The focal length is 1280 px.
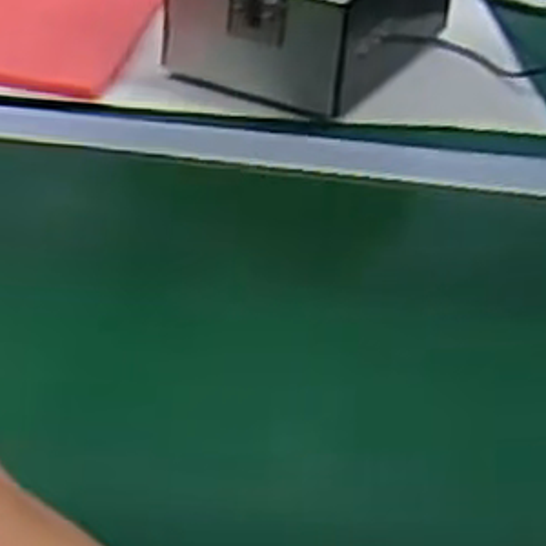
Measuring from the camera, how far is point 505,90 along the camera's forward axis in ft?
2.824

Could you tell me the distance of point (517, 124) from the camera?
2.642 ft

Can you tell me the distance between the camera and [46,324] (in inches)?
50.42

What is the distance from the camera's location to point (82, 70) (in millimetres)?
816

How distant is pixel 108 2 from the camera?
0.902 m

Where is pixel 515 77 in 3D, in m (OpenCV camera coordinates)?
(0.162, -0.131, 0.873)

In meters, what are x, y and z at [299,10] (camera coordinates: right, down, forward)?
(0.016, -0.157, 0.767)

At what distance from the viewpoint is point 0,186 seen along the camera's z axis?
1.237 m

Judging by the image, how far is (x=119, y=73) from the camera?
2.670 ft

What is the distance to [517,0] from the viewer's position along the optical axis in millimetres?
1019

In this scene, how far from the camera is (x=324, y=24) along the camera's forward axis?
2.495 ft

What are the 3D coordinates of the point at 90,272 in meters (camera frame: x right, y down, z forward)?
(-0.184, -0.001, 1.278)
